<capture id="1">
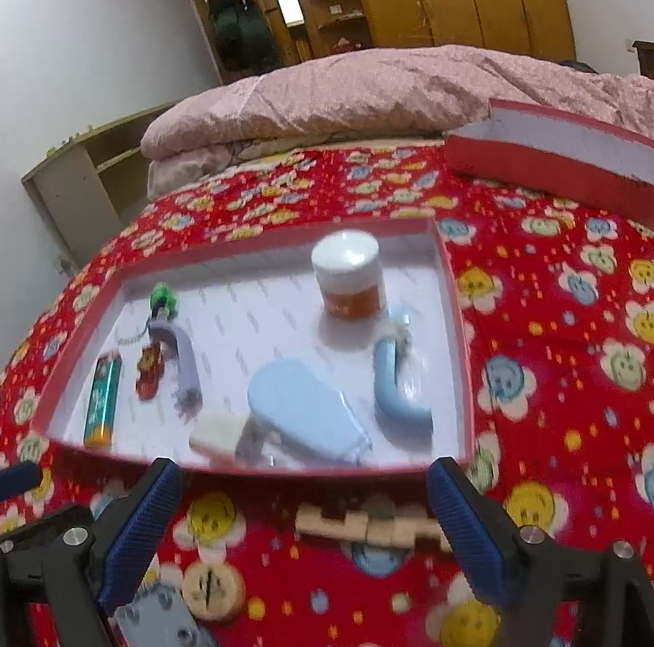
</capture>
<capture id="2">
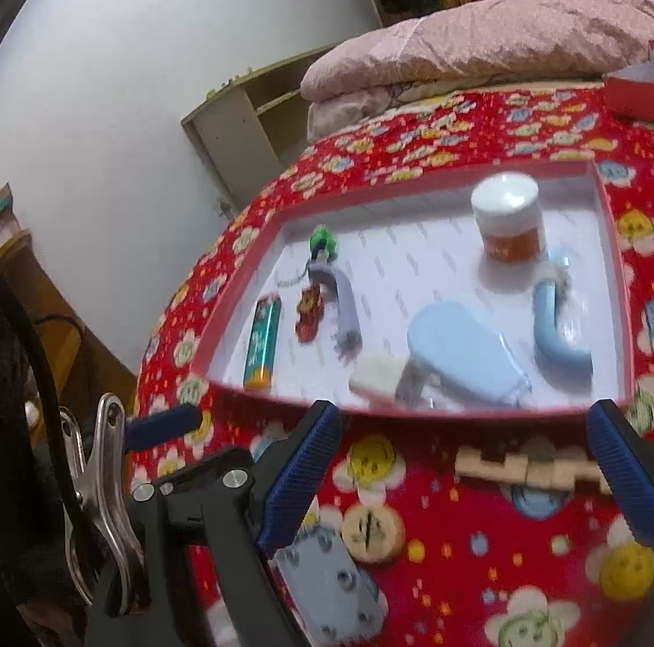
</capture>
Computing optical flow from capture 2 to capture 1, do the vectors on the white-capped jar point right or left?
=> left
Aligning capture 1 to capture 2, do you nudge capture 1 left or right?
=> right
